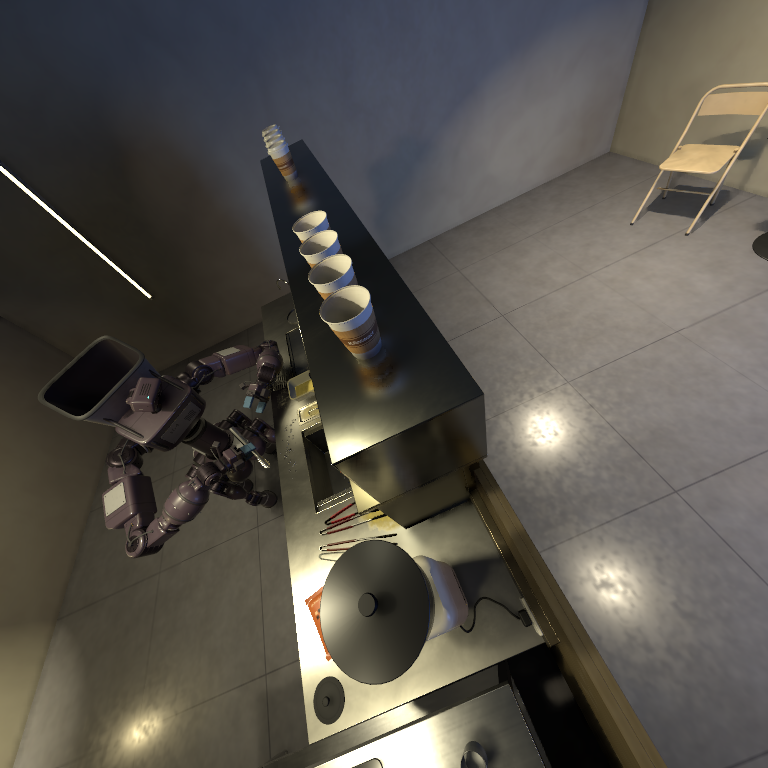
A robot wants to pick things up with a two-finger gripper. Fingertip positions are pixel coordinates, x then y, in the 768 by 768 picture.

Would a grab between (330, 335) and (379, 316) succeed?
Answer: Yes

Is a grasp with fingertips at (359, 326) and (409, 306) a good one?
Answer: No

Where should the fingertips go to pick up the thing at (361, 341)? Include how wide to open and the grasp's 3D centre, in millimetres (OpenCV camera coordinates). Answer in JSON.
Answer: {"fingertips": [[334, 340], [380, 315]], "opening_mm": 87, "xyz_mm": [-44, -93, 496]}

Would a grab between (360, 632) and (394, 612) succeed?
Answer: No

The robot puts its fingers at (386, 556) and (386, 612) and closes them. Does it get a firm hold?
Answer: No

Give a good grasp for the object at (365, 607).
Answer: [[370, 585], [371, 624]]

